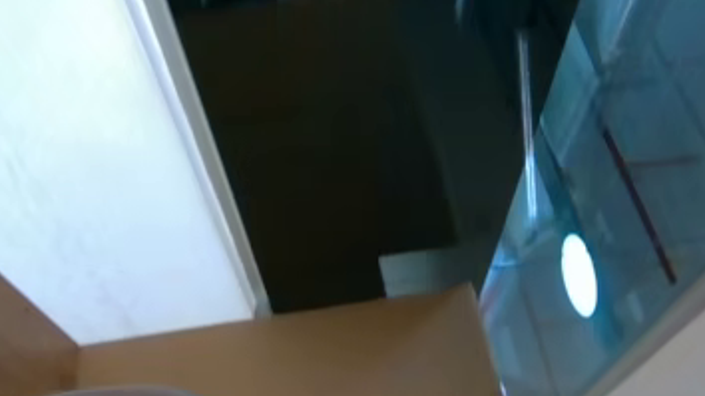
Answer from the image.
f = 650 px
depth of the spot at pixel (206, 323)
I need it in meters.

1.21 m

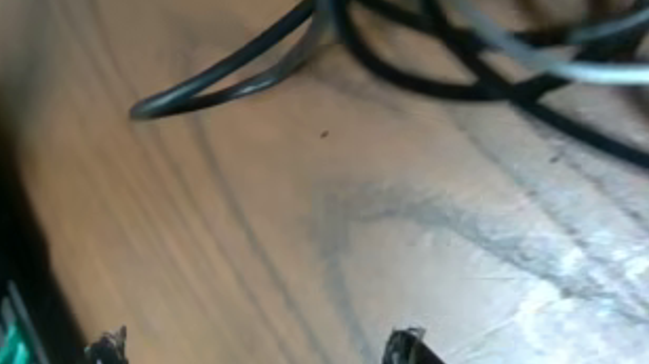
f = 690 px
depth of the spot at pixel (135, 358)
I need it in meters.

0.29 m

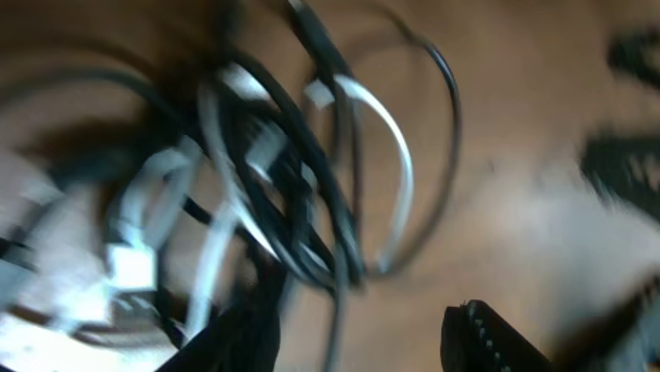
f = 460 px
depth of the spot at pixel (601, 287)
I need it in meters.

0.42 m

